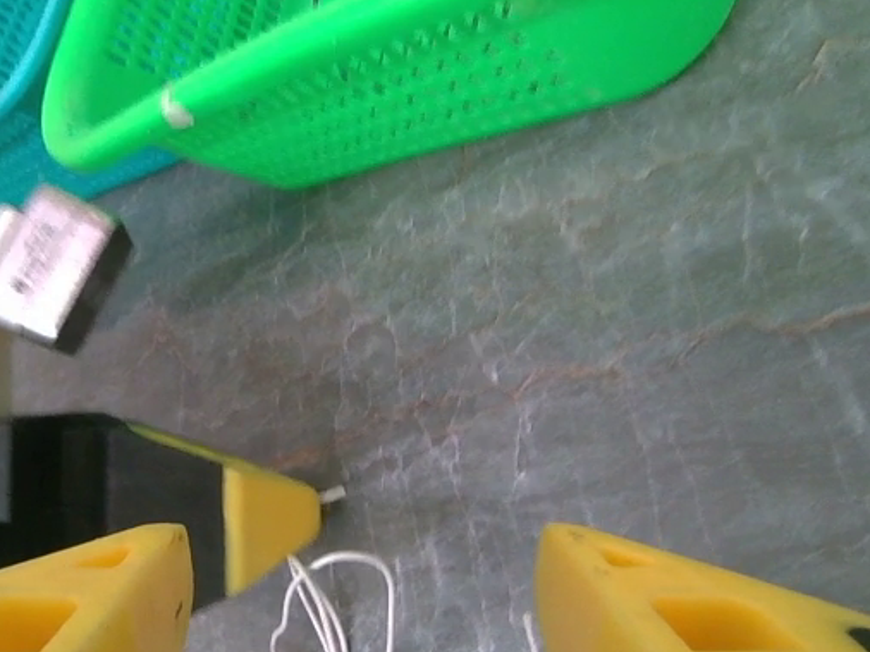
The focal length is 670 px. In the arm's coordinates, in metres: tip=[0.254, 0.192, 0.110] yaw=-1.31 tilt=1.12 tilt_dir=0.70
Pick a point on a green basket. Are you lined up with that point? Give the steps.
Green basket: at (520, 11)
Going straight down, the gripper lands at: (634, 596)
Error right in the image ≈ 0.025 m, after correcting for the viewing angle (in raw pixels, the point is left of the landing spot)
Error up in the image ≈ 0.114 m
Image right, in the arm's axes = (cos(yaw), sin(yaw)) = (cos(-1.31), sin(-1.31)) = (0.258, -0.966)
Image up, in the arm's axes = (-sin(yaw), cos(yaw)) = (0.966, 0.258)
Move = error right × image right + error up × image up = 0.025 × (0.258, -0.966) + 0.114 × (0.966, 0.258) = (0.117, 0.005) m
New position = tip + move = (0.254, 0.192) + (0.117, 0.005) = (0.371, 0.197) m
Length of the move = √(0.117² + 0.005²) = 0.117 m
Lined up (within 0.02 m)? 0.117 ≥ 0.02, so no
